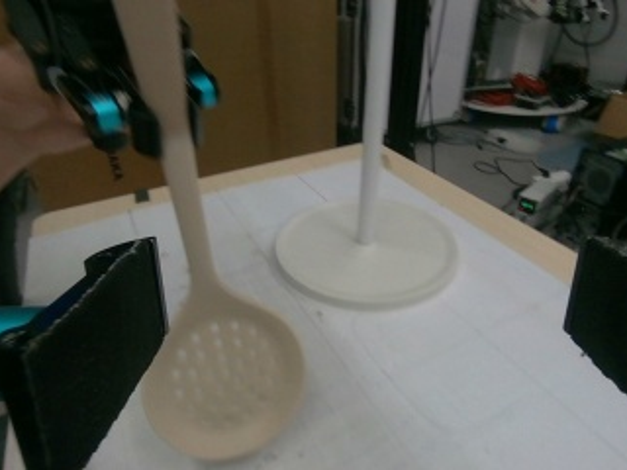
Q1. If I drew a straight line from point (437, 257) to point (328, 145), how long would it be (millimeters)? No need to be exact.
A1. 1838 mm.

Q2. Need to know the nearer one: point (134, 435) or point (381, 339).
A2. Point (134, 435).

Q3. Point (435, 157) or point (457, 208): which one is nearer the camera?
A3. Point (457, 208).

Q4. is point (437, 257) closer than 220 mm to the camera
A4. Nope.

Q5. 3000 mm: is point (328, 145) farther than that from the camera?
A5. Nope.

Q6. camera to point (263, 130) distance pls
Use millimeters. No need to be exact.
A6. 2013 mm.

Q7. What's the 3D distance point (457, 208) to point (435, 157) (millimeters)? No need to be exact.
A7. 1903 mm.

